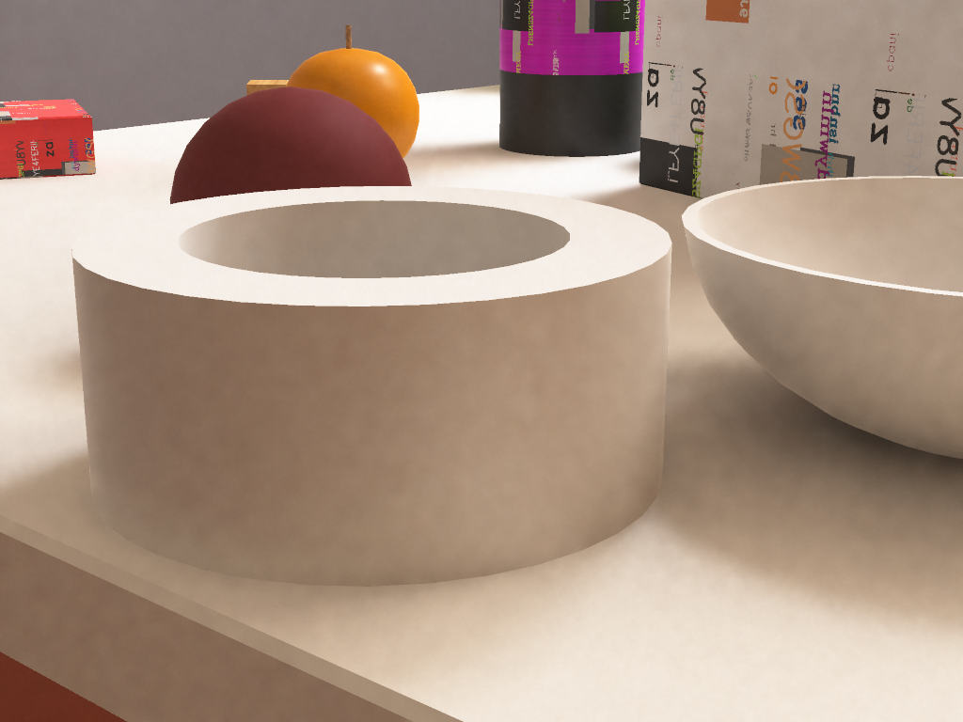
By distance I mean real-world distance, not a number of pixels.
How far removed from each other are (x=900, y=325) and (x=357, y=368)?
10.1 cm

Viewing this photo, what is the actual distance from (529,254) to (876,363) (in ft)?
0.251

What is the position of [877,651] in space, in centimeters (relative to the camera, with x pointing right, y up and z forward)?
(6.0, -4.4, 21.5)

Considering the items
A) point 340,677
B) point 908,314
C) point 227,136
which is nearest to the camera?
point 340,677

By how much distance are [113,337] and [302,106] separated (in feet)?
0.448

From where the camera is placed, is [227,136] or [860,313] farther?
[227,136]

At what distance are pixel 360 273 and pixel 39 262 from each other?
198 millimetres

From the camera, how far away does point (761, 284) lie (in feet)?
0.910

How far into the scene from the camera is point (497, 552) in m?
0.241

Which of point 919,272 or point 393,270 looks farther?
point 919,272

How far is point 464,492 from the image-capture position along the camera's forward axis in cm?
23.5

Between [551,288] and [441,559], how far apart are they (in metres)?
0.049

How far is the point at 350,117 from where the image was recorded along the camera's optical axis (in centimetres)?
36.9

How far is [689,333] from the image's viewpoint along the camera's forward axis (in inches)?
15.38

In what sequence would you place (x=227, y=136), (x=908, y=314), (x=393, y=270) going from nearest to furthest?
(x=908, y=314)
(x=393, y=270)
(x=227, y=136)

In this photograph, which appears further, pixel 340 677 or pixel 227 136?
pixel 227 136

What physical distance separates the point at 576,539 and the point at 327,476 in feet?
0.155

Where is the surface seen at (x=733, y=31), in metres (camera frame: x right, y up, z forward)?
(0.099, 0.130, 0.562)

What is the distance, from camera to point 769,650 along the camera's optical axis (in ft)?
0.708

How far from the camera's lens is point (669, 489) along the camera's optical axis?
0.916ft

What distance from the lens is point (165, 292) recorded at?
232 millimetres

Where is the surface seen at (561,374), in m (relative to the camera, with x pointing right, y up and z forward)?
(0.013, -0.002, 0.238)

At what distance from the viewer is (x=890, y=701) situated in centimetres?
20.1
